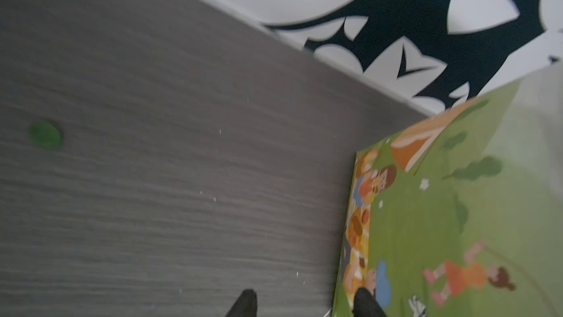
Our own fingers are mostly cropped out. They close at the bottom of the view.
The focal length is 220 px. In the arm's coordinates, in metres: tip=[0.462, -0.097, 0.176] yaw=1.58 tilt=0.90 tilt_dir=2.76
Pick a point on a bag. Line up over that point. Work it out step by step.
Bag: pixel (475, 243)
Where the gripper would land: (236, 279)
Offset right in the picture ≈ 0.115 m
Offset up in the picture ≈ 0.025 m
Picture right, in the arm's axes = (cos(yaw), sin(yaw)) = (cos(1.58), sin(1.58)) = (-0.009, 1.000)
Picture up, in the arm's axes = (-sin(yaw), cos(yaw)) = (-1.000, -0.009)
Move = offset right · picture right + offset up · picture up = 0.115 · (-0.009, 1.000) + 0.025 · (-1.000, -0.009) = (-0.026, 0.115) m
New position = tip + move = (0.462, -0.097) + (-0.026, 0.115) = (0.436, 0.018) m
Length of the move = √((-0.026)² + 0.115²) = 0.118 m
Already lined up (within 0.02 m)? 0.118 ≥ 0.02, so no
